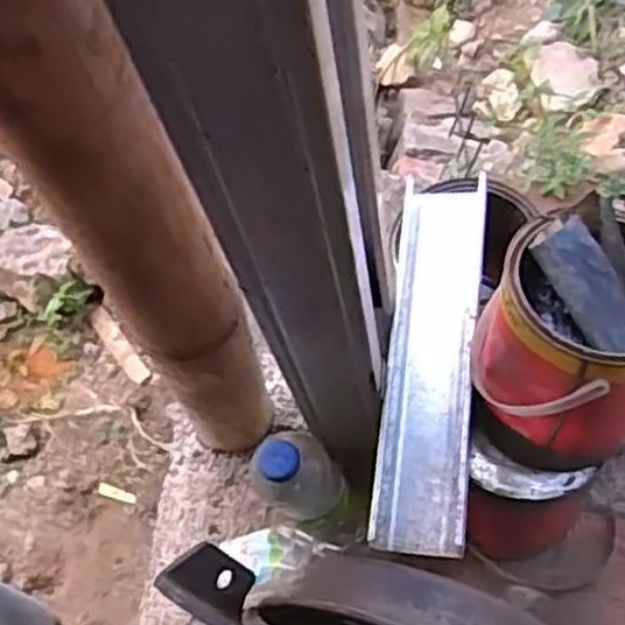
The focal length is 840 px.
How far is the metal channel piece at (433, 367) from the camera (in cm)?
74.2
